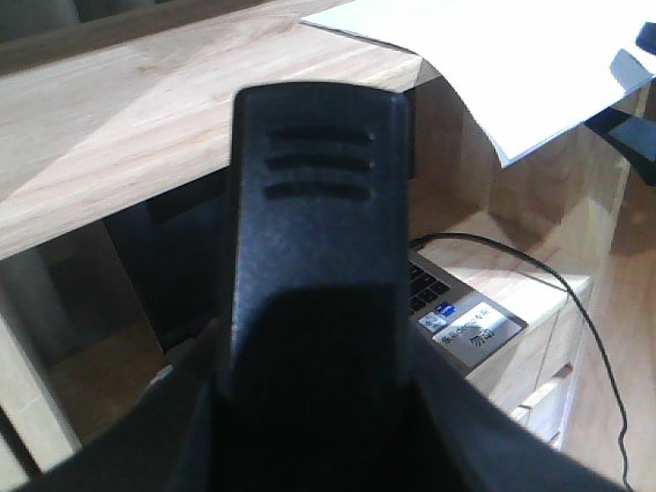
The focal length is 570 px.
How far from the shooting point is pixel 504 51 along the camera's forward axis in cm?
35.6

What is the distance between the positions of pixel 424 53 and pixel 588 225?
16.12 inches

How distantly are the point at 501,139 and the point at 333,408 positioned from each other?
0.864 feet

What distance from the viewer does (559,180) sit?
2.159ft

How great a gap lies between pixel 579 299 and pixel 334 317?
25.36 inches

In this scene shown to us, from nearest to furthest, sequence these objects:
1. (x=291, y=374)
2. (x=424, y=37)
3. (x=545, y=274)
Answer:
1. (x=291, y=374)
2. (x=424, y=37)
3. (x=545, y=274)

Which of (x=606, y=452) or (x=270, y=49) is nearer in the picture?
(x=270, y=49)

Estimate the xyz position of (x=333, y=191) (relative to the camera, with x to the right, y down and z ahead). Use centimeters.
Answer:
(0.1, -0.9, 9.4)

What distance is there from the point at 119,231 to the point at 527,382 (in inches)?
19.61

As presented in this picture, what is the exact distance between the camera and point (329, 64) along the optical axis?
341 mm

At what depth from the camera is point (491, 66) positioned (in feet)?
1.13

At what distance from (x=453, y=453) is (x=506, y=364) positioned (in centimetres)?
56.9

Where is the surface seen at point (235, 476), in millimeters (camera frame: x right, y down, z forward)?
(-14, 36, 91)

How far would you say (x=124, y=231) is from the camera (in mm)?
542

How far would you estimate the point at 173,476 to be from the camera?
7.0 centimetres

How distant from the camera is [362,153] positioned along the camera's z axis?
94mm

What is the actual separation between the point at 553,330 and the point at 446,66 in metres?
0.44

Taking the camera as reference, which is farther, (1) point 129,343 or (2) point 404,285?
(1) point 129,343

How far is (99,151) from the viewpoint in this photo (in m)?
0.27

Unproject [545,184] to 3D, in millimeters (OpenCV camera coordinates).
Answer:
(255, -73, 676)

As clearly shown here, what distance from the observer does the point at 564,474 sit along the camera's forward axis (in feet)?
0.24

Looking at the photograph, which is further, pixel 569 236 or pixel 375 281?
pixel 569 236

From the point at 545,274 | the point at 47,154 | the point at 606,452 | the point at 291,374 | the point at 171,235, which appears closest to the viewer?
the point at 291,374
